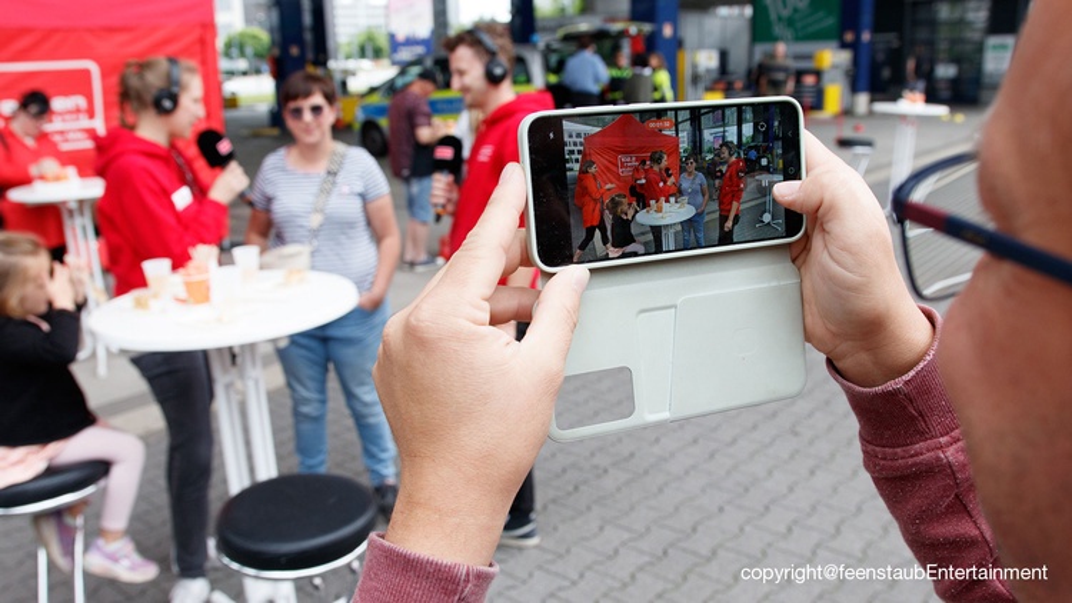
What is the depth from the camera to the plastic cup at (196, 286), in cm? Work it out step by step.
Edge pixels: (197, 274), (197, 304)
Real size parallel to the image plane ~ 10.5 cm
Size in pixels = 304 - 274 = 30 px
Focal length ~ 870 px
Depth = focal length * real size / size in pixels = 870 * 10.5 / 30 = 304.5 cm
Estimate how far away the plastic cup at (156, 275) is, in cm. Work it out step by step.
Edge pixels: (157, 257), (157, 298)
Real size parallel to the image plane ~ 14.1 cm
Size in pixels = 298 - 257 = 41 px
Depth = focal length * real size / size in pixels = 870 * 14.1 / 41 = 299.2 cm
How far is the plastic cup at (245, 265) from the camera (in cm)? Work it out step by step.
Edge pixels: (245, 244), (245, 282)
Real size parallel to the image plane ~ 14.5 cm
Size in pixels = 282 - 244 = 38 px
Depth = focal length * real size / size in pixels = 870 * 14.5 / 38 = 332.0 cm
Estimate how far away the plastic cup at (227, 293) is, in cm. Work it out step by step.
Edge pixels: (225, 265), (226, 322)
Real size parallel to the image plane ~ 19.6 cm
Size in pixels = sqrt((226 - 225)**2 + (322 - 265)**2) = 57 px
Depth = focal length * real size / size in pixels = 870 * 19.6 / 57 = 299.2 cm
